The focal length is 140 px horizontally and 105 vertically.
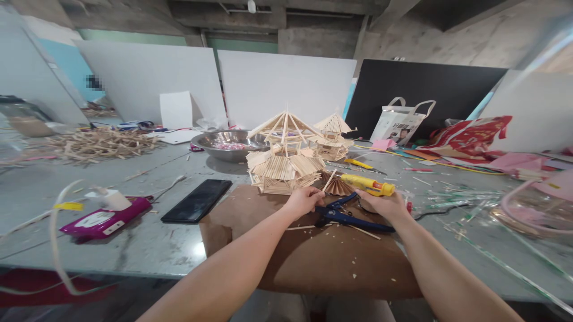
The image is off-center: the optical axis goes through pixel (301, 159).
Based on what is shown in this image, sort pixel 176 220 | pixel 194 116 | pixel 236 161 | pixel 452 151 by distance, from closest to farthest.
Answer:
pixel 176 220 → pixel 236 161 → pixel 452 151 → pixel 194 116

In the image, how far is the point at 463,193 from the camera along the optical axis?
474 mm

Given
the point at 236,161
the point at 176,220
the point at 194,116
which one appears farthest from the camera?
the point at 194,116

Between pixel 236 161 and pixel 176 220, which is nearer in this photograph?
pixel 176 220

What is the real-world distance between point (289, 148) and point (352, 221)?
304 mm

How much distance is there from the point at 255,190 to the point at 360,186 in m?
0.285

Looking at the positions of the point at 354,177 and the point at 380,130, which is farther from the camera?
the point at 380,130

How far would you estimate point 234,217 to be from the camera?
0.313 meters

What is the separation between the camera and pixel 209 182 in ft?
1.383

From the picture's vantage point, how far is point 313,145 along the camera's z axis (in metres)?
0.696

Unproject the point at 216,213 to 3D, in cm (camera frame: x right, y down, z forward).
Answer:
(-19.2, 16.2, 32.0)

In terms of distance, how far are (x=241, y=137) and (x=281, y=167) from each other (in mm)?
392

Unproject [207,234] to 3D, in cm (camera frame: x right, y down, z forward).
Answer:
(-16.7, 17.8, 25.3)

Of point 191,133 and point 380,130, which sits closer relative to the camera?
point 191,133

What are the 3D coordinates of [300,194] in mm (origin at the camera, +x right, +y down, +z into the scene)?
(-2, 95, 296)

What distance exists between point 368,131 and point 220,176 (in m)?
0.970

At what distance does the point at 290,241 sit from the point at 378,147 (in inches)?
31.43

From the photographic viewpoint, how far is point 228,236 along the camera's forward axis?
0.884 feet

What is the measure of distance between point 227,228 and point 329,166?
427 millimetres

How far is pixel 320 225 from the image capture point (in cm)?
30.9

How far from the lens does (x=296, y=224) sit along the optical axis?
12.32 inches

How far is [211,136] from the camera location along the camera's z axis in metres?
0.563

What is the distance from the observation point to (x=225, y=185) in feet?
1.354
